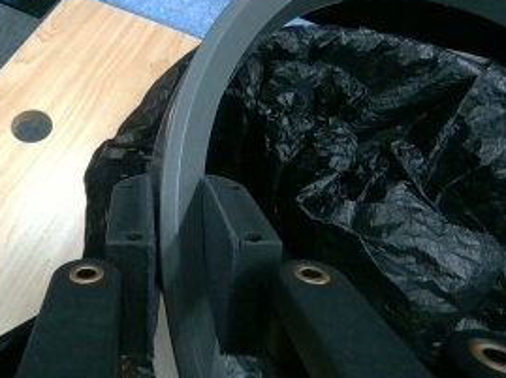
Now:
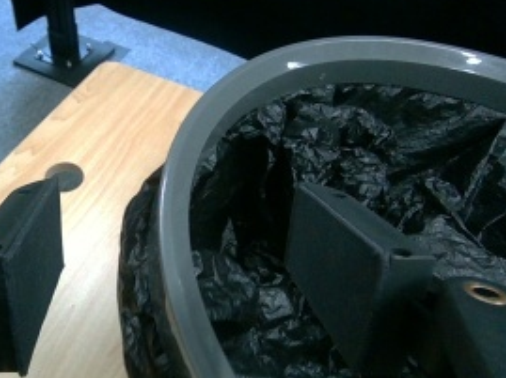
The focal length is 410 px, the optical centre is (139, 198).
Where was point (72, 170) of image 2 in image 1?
[40, 118]
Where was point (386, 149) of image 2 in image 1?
[358, 108]
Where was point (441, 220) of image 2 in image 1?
[402, 187]
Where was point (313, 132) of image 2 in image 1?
[288, 97]
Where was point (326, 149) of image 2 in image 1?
[301, 117]
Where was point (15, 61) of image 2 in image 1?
out of view
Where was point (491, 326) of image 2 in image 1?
on the gripper
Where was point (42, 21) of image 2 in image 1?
out of view
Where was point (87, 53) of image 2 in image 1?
out of view
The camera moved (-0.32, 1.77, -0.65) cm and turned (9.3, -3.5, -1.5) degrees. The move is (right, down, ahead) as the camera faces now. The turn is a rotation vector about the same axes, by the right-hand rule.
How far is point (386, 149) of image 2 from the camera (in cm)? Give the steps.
In image 1: (358, 108)
Lens distortion: small
Without the rotation = (358, 108) rotated by (-9.3, 3.5, 1.5) degrees = (388, 180)
Disparity in y = 180 - 149 = 31 px
Pixels from centre = 180 - 198 = -18 px
Depth = (focal length · move down - pixels from centre · move ahead) / disparity = (410 · 1.77 - (-18) · (-0.65)) / 31 = (725.7 - 11.7) / 31 = 714 / 31 = 23.0 cm
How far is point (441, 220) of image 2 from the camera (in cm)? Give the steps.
In image 1: (402, 187)
Lens distortion: small
Without the rotation = (402, 187) rotated by (-9.3, 3.5, 1.5) degrees = (441, 263)
Disparity in y = 263 - 220 = 43 px
Pixels from centre = 263 - 198 = 65 px
Depth = (focal length · move down - pixels from centre · move ahead) / disparity = (410 · 1.77 - 65 · (-0.65)) / 43 = (725.7 - (-42.25)) / 43 = 767.95 / 43 = 17.9 cm
